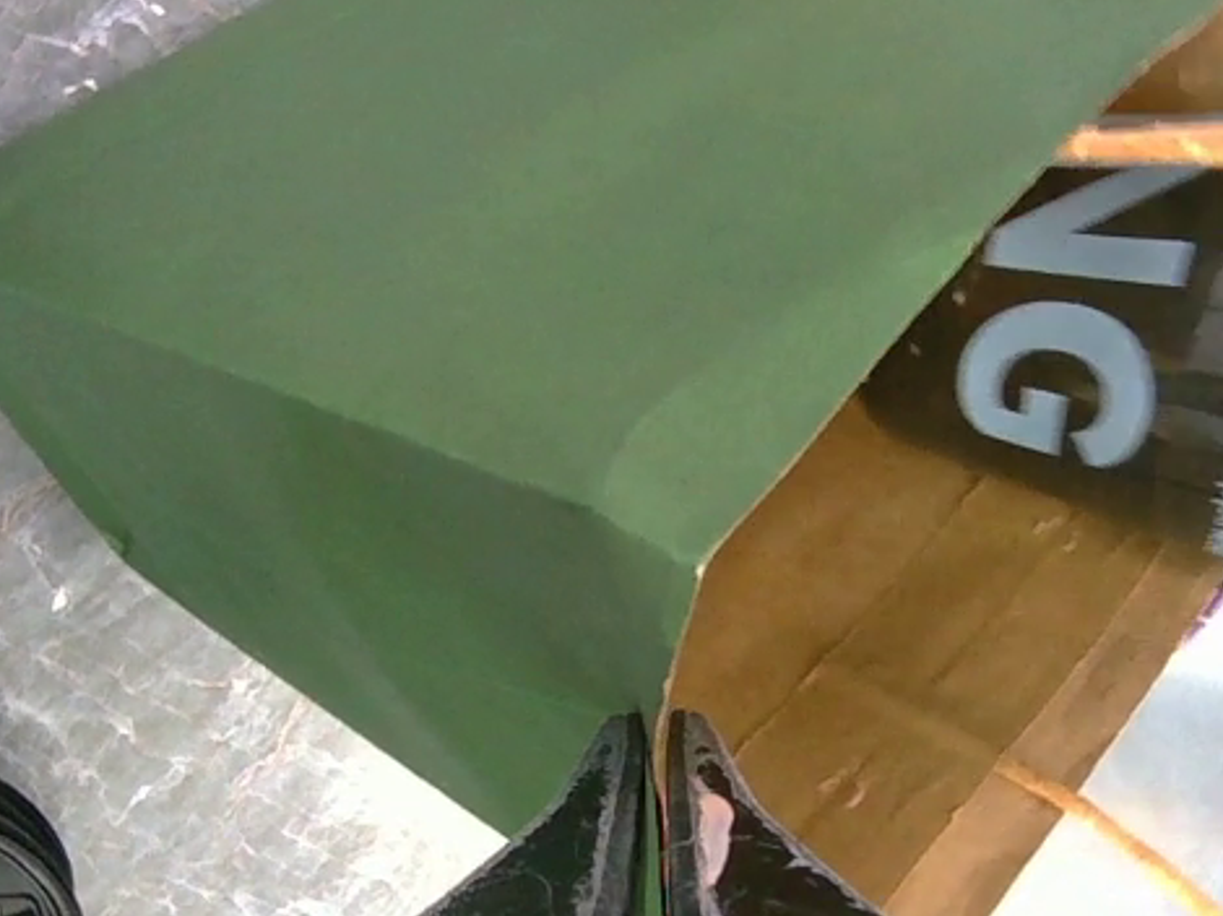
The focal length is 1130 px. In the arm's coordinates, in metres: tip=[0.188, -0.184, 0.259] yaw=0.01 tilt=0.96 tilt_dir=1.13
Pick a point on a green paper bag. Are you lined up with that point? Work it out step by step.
Green paper bag: pixel (417, 303)
Going straight down, the gripper lands at: (246, 617)
Error right in the image: about -0.023 m (measured parallel to the ground, though from here the point appears right of the landing spot)
Error up in the image: about 0.058 m
Image right, in the arm's axes = (cos(yaw), sin(yaw)) = (cos(0.01), sin(0.01)) = (1.000, 0.010)
Image up, in the arm's axes = (-sin(yaw), cos(yaw)) = (-0.010, 1.000)
Move = error right * image right + error up * image up = -0.023 * (1.000, 0.010) + 0.058 * (-0.010, 1.000) = (-0.024, 0.058) m
Goal = tip + move = (0.188, -0.184) + (-0.024, 0.058) = (0.164, -0.126) m
Distance to move = sqrt((-0.024)^2 + 0.058^2) = 0.063 m
Lined up (within 0.02 m)? 0.063 >= 0.02, so no
